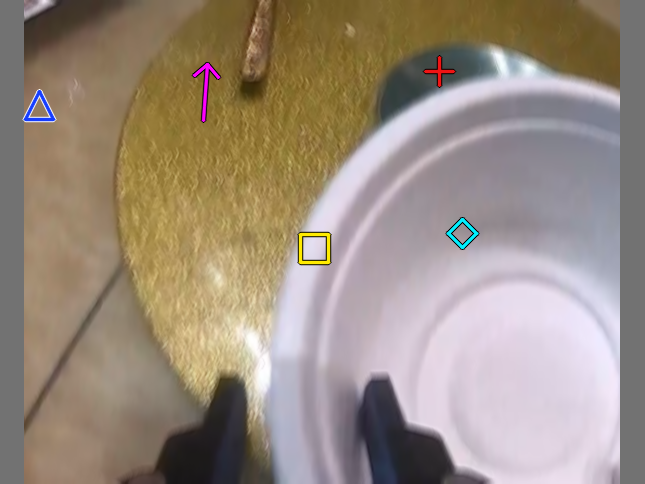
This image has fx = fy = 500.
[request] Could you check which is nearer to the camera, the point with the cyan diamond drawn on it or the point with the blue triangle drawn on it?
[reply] It's the point with the cyan diamond drawn on it.
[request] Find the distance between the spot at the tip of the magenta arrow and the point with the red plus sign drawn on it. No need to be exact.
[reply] 4 inches
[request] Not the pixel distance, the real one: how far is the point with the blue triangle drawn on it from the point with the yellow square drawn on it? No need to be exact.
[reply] approx 8 inches
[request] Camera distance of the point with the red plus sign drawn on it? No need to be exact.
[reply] 8 inches or so.
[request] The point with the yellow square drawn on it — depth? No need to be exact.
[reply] Looks like 4 inches.
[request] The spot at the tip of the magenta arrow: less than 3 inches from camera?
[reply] No
